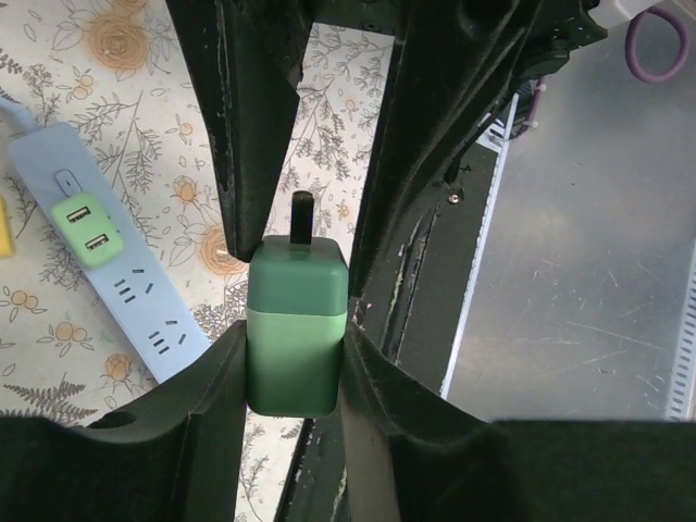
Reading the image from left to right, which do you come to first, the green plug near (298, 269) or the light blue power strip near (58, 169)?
the light blue power strip

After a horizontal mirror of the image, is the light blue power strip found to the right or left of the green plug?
right

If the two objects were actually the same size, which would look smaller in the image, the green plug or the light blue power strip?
the light blue power strip

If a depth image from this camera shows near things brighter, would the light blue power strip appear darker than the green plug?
yes

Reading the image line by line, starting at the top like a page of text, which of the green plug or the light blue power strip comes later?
the green plug

